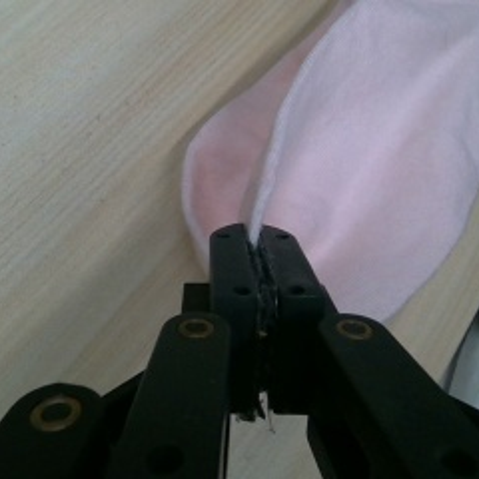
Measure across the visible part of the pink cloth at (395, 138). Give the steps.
Actual size ≈ 8.6 cm
Opposite edges: (295, 48), (470, 205)
Size in pixels = √((470 − 295)² + (205 − 48)²) = 235 px
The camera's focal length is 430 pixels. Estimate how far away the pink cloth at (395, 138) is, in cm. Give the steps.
Depth = focal length × actual size / size in pixels = 430 × 8.6 / 235 = 15.7 cm
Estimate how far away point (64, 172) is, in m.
0.140
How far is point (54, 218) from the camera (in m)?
0.137
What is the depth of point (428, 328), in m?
0.163
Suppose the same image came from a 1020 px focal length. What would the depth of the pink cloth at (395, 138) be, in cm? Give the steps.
Depth = focal length × actual size / size in pixels = 1020 × 8.6 / 235 = 37.3 cm
